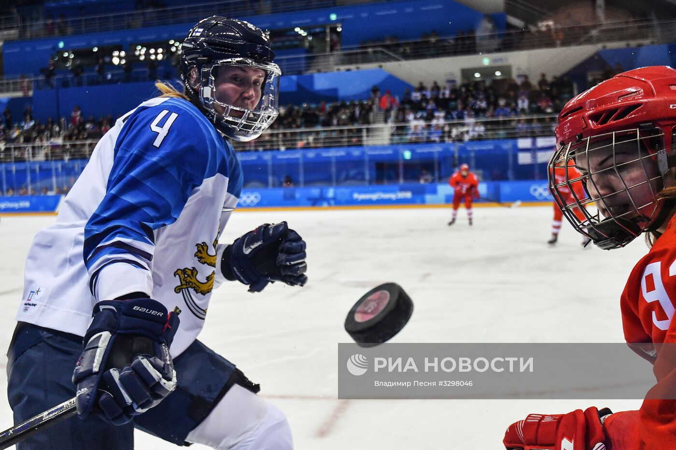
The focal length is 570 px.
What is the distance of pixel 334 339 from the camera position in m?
2.86

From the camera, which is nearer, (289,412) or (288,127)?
(289,412)

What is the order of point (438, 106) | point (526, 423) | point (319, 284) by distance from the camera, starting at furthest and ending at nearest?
1. point (438, 106)
2. point (319, 284)
3. point (526, 423)

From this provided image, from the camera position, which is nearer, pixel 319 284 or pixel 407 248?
pixel 319 284

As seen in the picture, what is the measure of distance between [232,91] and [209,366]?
2.09 ft

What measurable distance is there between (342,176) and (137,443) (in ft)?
39.5

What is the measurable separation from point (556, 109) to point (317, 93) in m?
6.76

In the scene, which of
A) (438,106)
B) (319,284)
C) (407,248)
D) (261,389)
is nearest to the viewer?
(261,389)

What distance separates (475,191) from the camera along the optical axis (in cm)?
925

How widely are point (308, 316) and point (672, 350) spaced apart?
2684 millimetres

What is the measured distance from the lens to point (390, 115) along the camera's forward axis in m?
15.3

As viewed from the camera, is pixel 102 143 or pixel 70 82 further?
pixel 70 82

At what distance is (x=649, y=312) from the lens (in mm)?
777

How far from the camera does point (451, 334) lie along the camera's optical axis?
2.85 meters

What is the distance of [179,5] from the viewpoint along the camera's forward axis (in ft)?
60.0

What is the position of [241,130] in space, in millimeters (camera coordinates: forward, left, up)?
(1364, 230, 224)

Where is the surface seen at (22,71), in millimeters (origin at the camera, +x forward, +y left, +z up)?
(19516, 10761, 5253)

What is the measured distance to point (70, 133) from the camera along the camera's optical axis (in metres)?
14.3

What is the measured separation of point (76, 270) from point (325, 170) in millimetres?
12762

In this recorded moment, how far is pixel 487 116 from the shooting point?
45.9ft

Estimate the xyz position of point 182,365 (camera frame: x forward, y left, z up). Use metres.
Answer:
(1.18, 0.32, -0.29)

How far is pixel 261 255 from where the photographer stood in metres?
1.50

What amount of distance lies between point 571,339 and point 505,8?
12053mm
